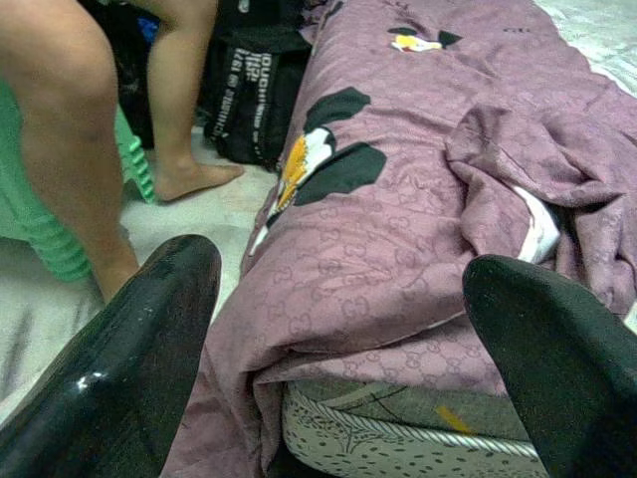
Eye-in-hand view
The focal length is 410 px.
In this image, the depth of the spot at pixel (337, 34) is roughly 72.8 cm.
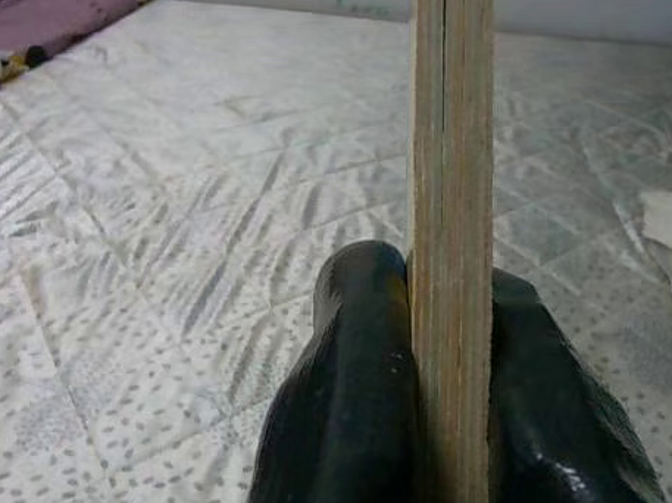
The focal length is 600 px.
In this image, the depth of the spot at pixel (94, 6) is roughly 126.8 cm.
